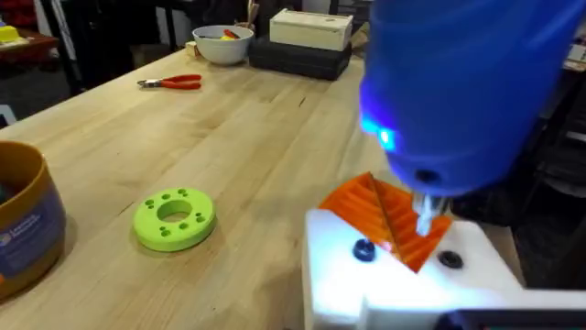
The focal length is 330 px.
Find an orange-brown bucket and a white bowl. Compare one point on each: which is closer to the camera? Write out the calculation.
Orange-brown bucket: at (22, 220), depth ≈ 27.8 cm
White bowl: at (222, 41), depth ≈ 78.7 cm
Comparison: 27.8 < 78.7
Closer to the camera: orange-brown bucket
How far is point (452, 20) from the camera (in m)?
0.069
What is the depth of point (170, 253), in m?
0.352
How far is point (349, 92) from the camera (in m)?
0.742
